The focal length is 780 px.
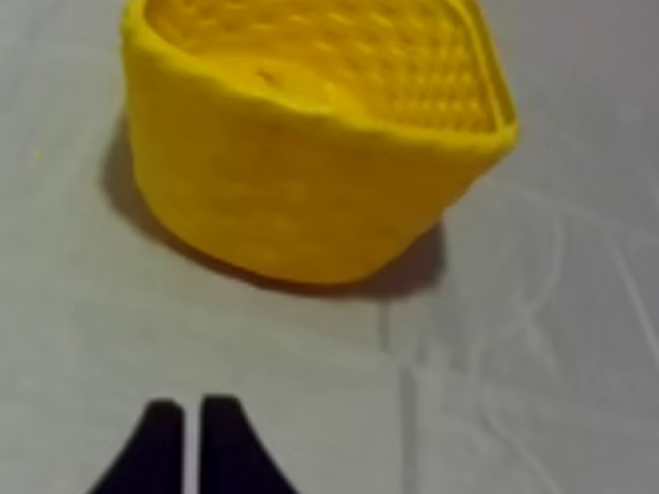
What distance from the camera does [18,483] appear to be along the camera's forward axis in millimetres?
250

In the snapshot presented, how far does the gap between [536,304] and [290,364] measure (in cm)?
16.1

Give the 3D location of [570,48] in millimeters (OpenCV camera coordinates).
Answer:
(224, -181, 669)

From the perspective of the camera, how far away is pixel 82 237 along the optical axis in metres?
0.34

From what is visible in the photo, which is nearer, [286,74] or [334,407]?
[334,407]

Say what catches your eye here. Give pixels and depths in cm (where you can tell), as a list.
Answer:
- banana (298, 92)
- yellow basket (308, 185): 30.7 cm

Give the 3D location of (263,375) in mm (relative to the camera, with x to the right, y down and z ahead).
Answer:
(-28, 55, 323)

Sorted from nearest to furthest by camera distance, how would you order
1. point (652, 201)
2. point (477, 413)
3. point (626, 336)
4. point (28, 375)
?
point (28, 375), point (477, 413), point (626, 336), point (652, 201)

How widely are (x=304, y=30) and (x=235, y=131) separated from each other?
0.704 feet

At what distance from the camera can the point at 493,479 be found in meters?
0.33

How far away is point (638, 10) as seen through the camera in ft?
2.11

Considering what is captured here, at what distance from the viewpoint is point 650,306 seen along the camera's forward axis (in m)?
0.46

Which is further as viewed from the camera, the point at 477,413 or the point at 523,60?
the point at 523,60

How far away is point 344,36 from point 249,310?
0.712 feet

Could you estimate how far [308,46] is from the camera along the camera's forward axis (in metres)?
0.49

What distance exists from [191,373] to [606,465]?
8.19 inches

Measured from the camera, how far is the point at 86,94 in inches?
16.39

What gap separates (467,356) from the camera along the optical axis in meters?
0.37
